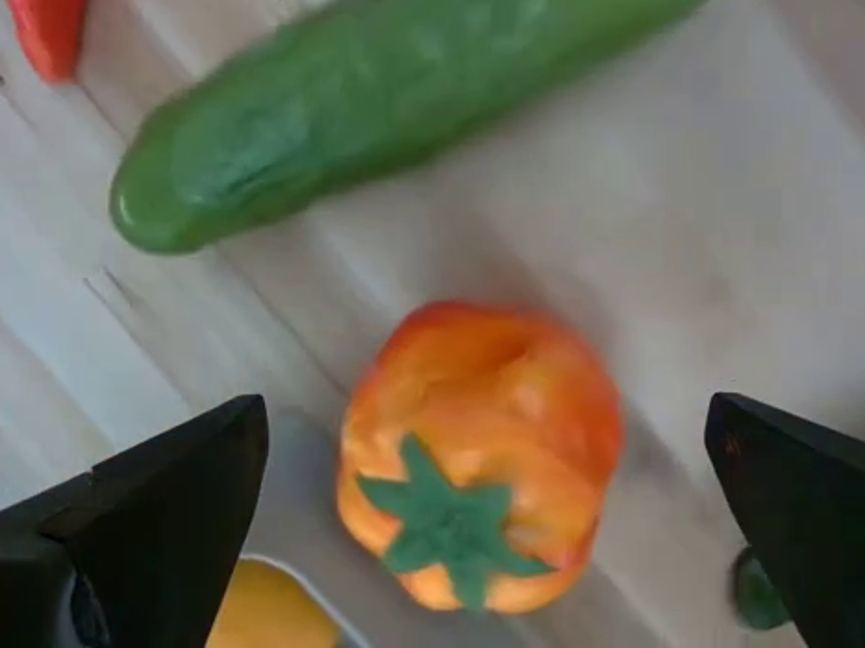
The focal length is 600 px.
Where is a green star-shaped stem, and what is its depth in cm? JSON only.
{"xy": [454, 524], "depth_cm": 13.7}
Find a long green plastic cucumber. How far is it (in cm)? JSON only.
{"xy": [391, 93], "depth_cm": 13.9}
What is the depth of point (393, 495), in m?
0.143
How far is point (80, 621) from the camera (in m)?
0.060
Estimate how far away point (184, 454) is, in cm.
8.0
